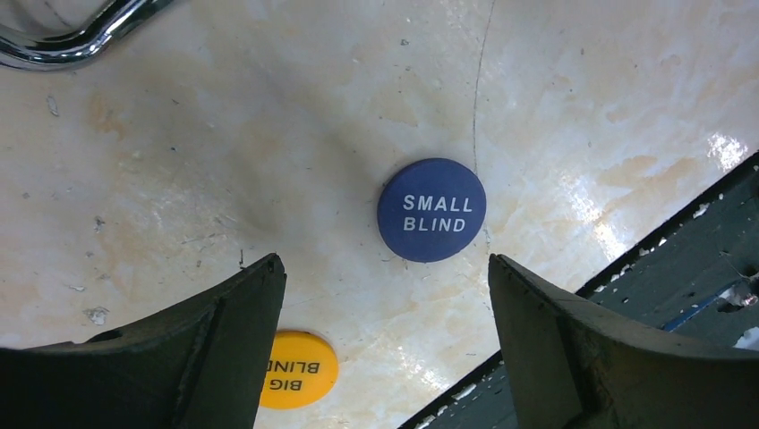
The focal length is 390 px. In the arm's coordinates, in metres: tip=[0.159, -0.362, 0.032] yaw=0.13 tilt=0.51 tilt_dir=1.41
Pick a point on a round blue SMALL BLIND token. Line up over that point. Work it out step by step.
Round blue SMALL BLIND token: pixel (430, 207)
Spot straight below the gripper: (377, 240)
Error right in the picture ≈ 0.022 m
Error up in the picture ≈ 0.015 m
Picture right, in the arm's axes = (cos(yaw), sin(yaw)) = (cos(0.13), sin(0.13)) = (0.992, 0.130)
Picture up, in the arm's axes = (-sin(yaw), cos(yaw)) = (-0.130, 0.992)
Move = error right × picture right + error up × picture up = 0.022 × (0.992, 0.130) + 0.015 × (-0.130, 0.992) = (0.020, 0.018) m
Target = tip + move = (0.159, -0.362) + (0.020, 0.018) = (0.179, -0.344) m
Length of the move = √(0.020² + 0.018²) = 0.027 m
Lined up already (within 0.02 m)? 0.027 ≥ 0.02, so no
